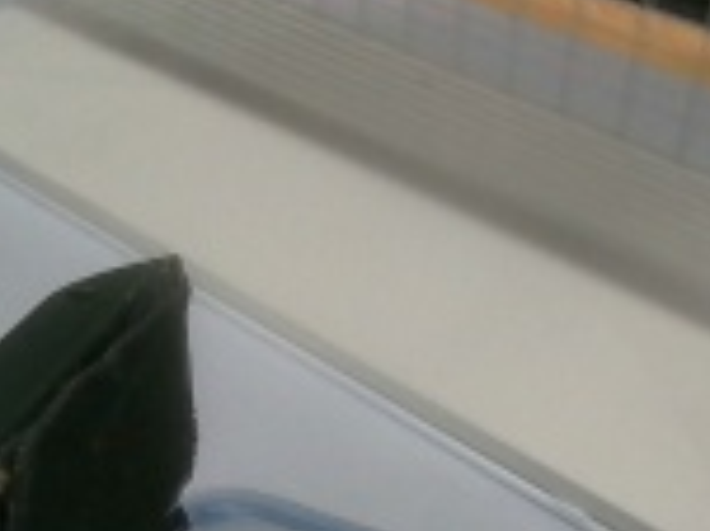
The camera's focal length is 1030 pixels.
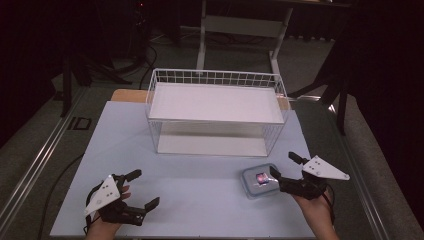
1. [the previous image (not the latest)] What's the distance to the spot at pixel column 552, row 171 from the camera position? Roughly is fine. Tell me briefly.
Depth: 37 centimeters.
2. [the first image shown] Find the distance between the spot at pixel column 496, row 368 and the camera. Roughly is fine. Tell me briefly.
Estimated at 30 centimeters.
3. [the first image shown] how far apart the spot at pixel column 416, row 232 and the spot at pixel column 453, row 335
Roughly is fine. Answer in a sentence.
The distance is about 5 centimeters.
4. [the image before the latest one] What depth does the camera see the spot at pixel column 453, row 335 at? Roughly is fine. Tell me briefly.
31 centimeters or so.
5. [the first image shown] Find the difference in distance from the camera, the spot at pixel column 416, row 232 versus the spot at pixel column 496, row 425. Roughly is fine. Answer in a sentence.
It's 7 centimeters farther away.
